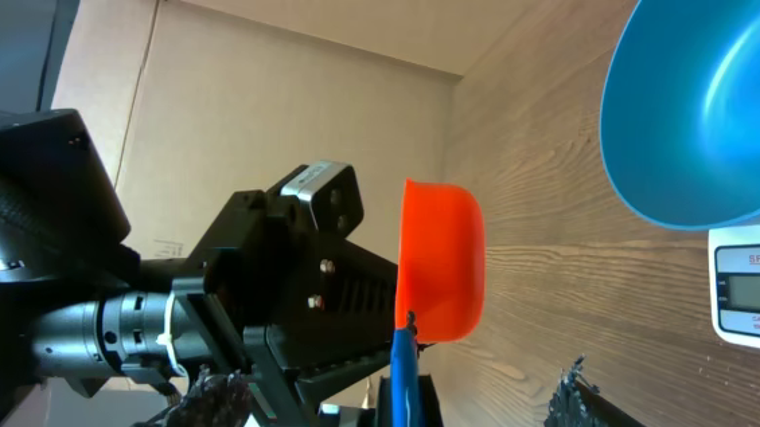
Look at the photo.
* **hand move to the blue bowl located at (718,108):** Right by 20.3 cm, up by 3.3 cm, forward by 21.9 cm.
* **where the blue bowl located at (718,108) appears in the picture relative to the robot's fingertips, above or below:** Above.
